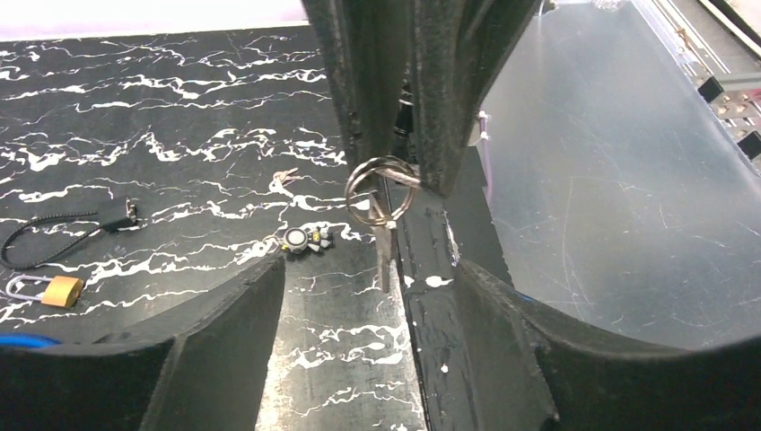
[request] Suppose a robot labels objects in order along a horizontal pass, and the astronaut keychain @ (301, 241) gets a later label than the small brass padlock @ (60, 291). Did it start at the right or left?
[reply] left
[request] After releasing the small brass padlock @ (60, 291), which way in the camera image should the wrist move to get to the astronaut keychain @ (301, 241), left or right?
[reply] right
